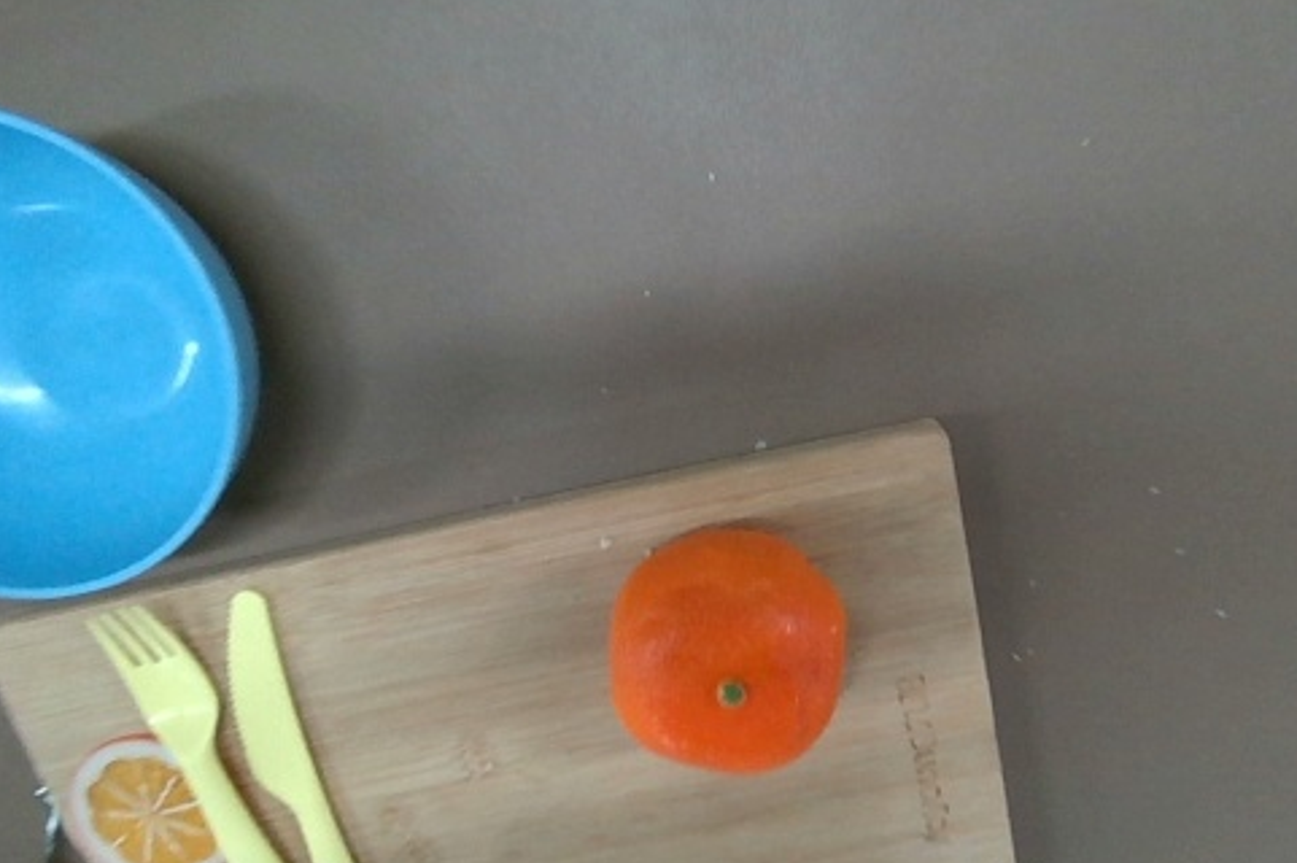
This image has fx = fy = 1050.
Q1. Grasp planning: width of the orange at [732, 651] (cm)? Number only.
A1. 6.8

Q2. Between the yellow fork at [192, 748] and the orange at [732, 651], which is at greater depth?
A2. yellow fork

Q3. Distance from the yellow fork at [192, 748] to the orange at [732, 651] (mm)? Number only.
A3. 196

